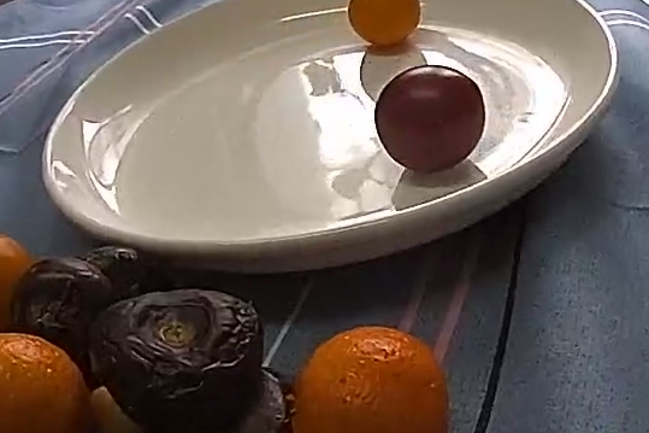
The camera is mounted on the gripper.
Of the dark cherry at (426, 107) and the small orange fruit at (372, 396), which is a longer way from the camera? the dark cherry
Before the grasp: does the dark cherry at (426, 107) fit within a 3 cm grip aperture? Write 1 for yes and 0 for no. 0
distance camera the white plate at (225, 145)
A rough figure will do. approx. 33 cm
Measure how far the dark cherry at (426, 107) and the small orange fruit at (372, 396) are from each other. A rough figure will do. approx. 13 cm
